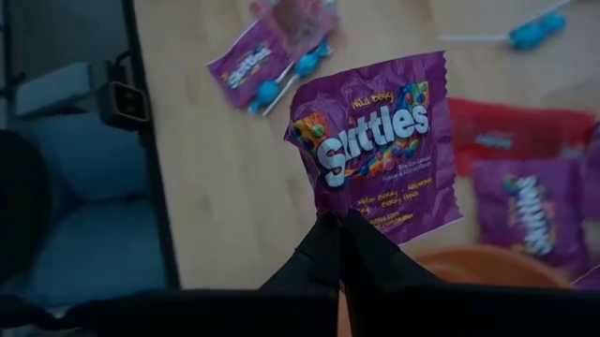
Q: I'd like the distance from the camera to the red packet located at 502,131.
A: 0.244 meters.
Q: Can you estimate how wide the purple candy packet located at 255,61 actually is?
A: 0.081 meters.
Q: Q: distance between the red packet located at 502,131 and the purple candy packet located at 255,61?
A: 0.244 meters.
